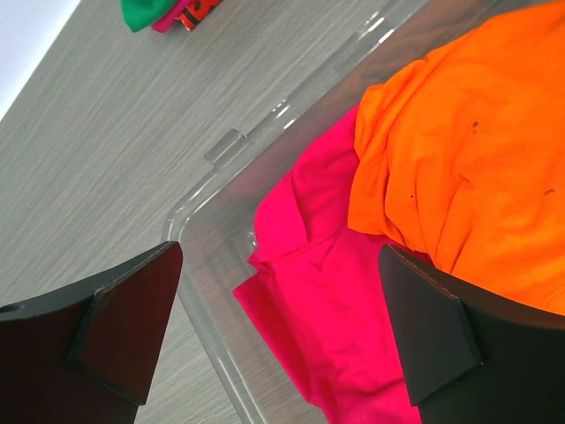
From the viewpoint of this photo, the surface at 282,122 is 24.0 centimetres away.
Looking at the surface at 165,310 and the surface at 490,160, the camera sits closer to the surface at 165,310.
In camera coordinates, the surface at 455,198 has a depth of 22.8 centimetres.
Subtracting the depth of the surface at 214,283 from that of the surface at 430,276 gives -26.5 centimetres.
